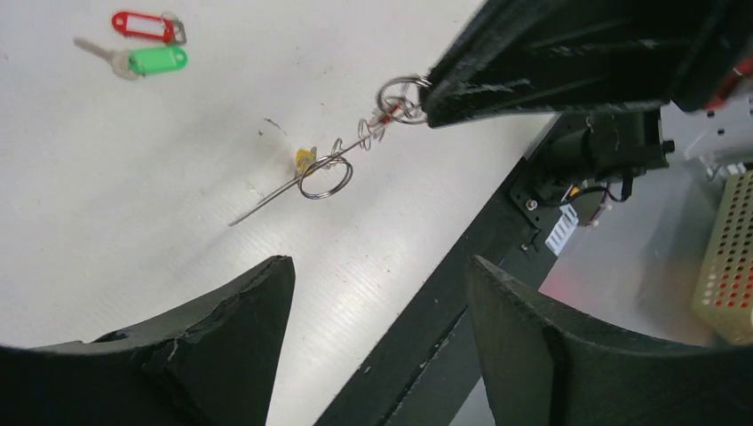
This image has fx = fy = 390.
Prompt: On which side should I place a label so it sits over the green-tagged key at column 155, row 59, right or left?
Response: left

Prompt: Suppose the robot wants the red-tagged key at column 134, row 24 to leave its view as fast as possible. Should it rotate the camera left or right?
Response: right

Prompt: Would shoving the green-tagged key at column 155, row 59 leftward bring it closer to the middle of the picture?
Response: no

